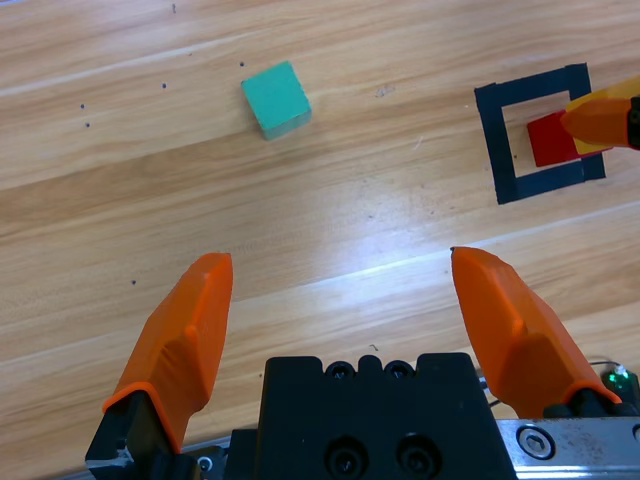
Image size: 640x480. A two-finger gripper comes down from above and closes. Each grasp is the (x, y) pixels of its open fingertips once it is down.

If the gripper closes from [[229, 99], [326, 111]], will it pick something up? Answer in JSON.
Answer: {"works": true}

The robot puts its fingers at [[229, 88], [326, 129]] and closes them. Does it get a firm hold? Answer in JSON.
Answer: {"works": true}

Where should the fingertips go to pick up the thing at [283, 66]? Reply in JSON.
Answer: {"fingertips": [[243, 123], [312, 90]]}

